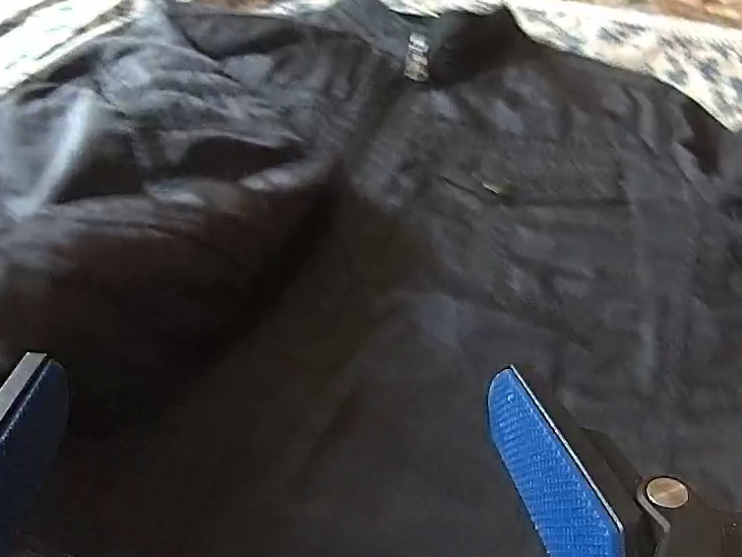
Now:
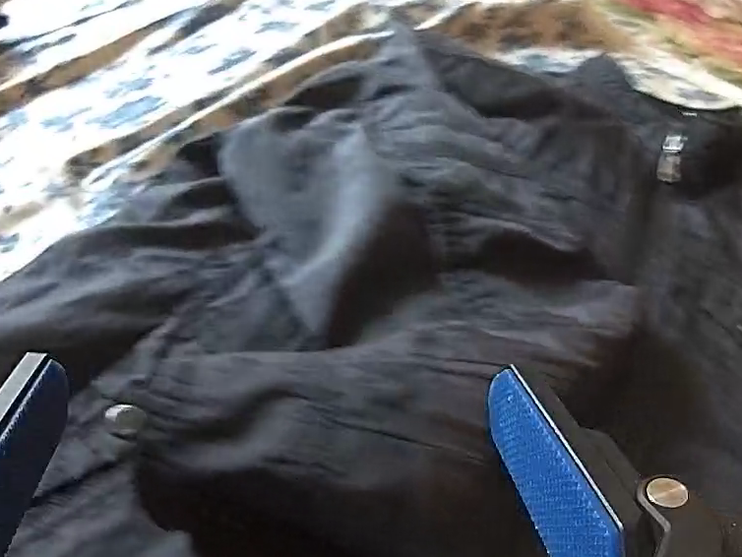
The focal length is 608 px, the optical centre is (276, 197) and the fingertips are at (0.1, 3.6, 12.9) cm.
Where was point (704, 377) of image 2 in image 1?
[433, 232]
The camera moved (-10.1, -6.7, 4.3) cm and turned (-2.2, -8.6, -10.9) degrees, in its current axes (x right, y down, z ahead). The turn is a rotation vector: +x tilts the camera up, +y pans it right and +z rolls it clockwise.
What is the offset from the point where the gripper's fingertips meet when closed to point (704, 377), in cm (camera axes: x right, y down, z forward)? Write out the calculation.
In image 1: (433, 232)
Lens distortion: too large to triangulate
Depth ≈ 24.9 cm
Right of the camera ≈ 22.3 cm
Down from the camera ≈ 9.4 cm
From the fingertips = (right, down, depth) − fingertips = (22.3, 9.4, 24.9) − (0.1, 3.6, 12.9) = (22.2, 5.8, 12.0) cm
Is that point where the fingertips would close? no
